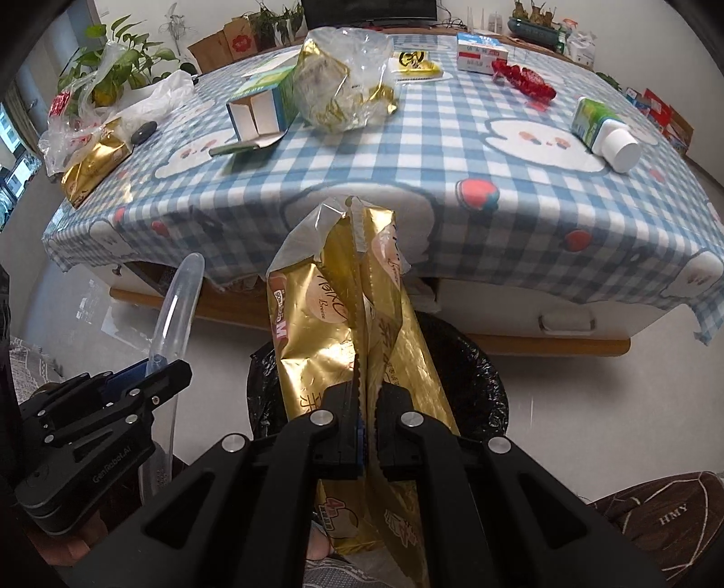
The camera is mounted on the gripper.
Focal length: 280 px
* **the surface at column 534, row 401 z-depth:** 49.1 cm.
* **the surface at column 435, row 301 z-depth:** 33.4 cm.
* **the surface at column 202, row 322 z-depth:** 67.1 cm.
* **the surface at column 140, row 294 z-depth:** 52.1 cm.
* **the surface at column 468, row 369 z-depth:** 30.8 cm.
* **the surface at column 302, row 444 z-depth:** 6.7 cm.
